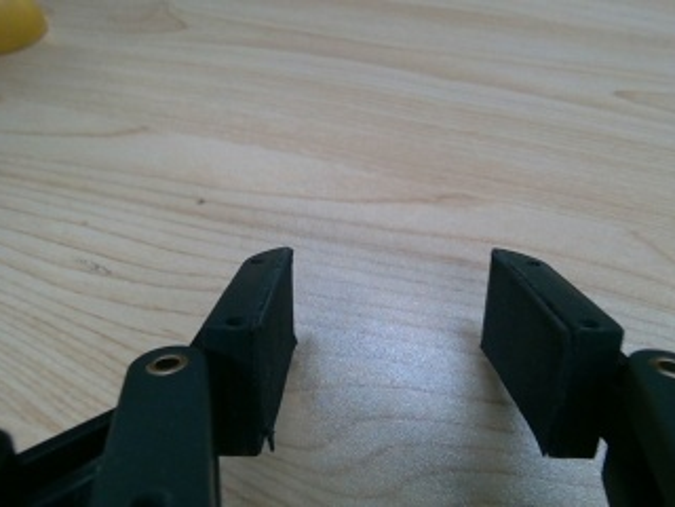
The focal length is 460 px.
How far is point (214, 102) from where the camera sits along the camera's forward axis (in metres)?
0.17

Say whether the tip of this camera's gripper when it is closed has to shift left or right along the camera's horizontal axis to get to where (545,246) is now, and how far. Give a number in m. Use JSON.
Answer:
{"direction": "right", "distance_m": 0.045}

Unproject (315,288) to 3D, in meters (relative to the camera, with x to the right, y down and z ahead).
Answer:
(-0.006, 0.009, 0.122)

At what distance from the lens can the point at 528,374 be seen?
76 millimetres

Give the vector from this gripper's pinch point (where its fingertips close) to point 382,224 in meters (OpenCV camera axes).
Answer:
(0.001, -0.015, 0.020)

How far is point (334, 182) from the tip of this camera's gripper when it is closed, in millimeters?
43

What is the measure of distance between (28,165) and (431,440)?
153 millimetres

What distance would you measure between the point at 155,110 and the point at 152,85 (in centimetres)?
1.6

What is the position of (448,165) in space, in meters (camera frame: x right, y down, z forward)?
(0.035, -0.028, 0.143)

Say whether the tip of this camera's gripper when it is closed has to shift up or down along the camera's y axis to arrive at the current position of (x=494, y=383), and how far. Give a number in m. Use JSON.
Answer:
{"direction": "down", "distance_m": 0.024}

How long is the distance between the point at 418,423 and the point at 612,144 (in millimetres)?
110

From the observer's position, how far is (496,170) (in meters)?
0.14

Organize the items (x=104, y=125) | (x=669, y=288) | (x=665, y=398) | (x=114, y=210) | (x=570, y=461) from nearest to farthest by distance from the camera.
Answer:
(x=665, y=398) < (x=570, y=461) < (x=669, y=288) < (x=114, y=210) < (x=104, y=125)

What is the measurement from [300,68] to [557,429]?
0.499ft

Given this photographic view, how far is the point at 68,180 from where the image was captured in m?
0.15

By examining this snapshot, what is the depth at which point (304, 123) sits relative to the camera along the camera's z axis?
158 millimetres

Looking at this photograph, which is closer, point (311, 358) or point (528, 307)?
point (528, 307)

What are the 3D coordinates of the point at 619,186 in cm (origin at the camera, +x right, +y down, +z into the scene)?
(8.5, -2.0, 13.4)

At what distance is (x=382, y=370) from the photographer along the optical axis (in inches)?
4.27

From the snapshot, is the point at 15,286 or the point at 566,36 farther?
the point at 566,36

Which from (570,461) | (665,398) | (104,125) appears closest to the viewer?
(665,398)

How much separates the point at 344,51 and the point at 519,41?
69 millimetres

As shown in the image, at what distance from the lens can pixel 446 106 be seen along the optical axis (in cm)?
15.9

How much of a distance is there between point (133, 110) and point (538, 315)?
0.16 meters

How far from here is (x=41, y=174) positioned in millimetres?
153

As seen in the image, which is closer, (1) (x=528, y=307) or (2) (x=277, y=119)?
(1) (x=528, y=307)

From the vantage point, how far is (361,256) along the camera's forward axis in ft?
0.42
